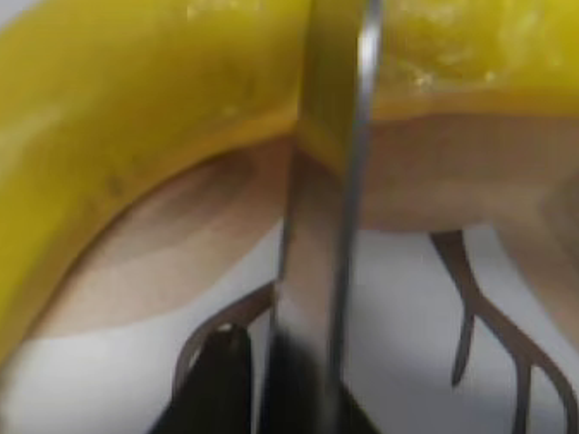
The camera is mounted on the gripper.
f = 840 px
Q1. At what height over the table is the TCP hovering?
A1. The tips are 0.8in up.

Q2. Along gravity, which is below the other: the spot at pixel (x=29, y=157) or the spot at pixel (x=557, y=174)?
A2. The spot at pixel (x=557, y=174) is lower.

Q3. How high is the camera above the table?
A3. The camera is at 5.6in.

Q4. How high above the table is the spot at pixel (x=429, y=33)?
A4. Its height is 1.3in.

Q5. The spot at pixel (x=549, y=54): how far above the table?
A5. Its height is 1.2in.

